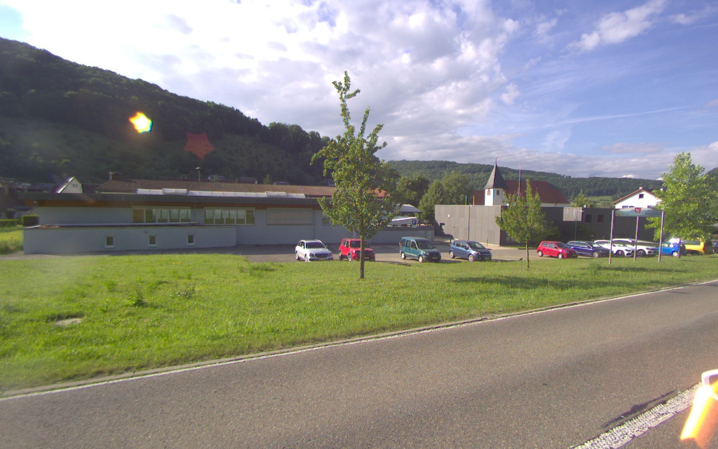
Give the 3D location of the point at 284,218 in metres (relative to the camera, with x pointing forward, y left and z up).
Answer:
(39.42, 7.87, 0.60)

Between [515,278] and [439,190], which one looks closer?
[515,278]

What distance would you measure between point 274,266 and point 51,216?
86.1 ft

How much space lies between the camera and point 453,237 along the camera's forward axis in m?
54.2

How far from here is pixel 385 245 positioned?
129 ft

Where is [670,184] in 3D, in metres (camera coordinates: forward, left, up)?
(28.56, -24.15, 2.95)

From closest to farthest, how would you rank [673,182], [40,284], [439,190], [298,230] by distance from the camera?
[40,284]
[673,182]
[298,230]
[439,190]

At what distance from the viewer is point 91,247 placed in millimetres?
30923

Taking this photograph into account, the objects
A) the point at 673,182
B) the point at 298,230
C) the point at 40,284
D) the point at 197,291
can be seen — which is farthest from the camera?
the point at 298,230

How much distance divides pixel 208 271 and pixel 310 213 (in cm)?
2451

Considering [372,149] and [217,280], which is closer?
[217,280]

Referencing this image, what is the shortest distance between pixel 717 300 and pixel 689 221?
87.8ft

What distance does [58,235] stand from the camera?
98.1 feet

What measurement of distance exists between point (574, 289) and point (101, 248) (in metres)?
34.0

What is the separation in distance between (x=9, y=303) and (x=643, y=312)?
1179 cm

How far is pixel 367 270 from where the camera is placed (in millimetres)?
16264

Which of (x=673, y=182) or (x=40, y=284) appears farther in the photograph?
(x=673, y=182)

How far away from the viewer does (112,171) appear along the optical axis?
54.6 metres

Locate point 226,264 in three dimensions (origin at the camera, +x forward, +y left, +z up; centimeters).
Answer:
(1870, 669, -191)

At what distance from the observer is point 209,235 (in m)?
35.2

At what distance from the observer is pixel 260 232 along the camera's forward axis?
3855cm

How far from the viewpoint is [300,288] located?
10225 millimetres

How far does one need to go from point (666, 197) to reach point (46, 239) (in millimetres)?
48883
